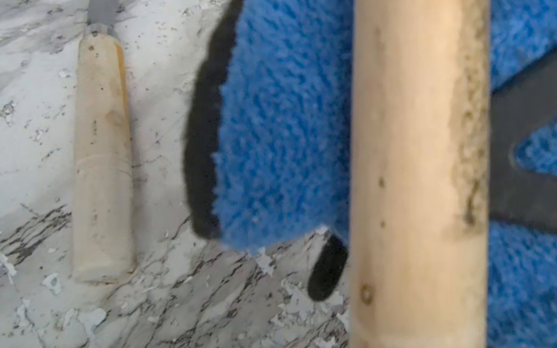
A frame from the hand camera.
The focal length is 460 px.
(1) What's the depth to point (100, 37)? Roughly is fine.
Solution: Somewhere near 28 cm.
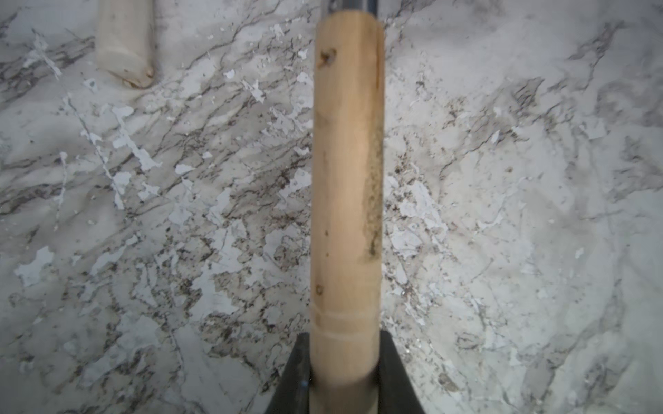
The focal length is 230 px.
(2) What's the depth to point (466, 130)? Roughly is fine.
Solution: Somewhere near 16 cm.
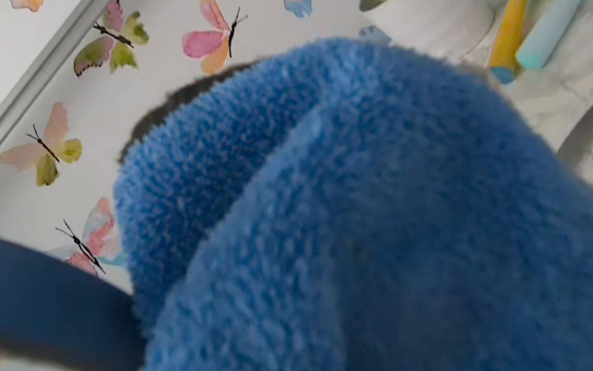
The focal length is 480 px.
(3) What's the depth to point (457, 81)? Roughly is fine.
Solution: Somewhere near 8 cm.
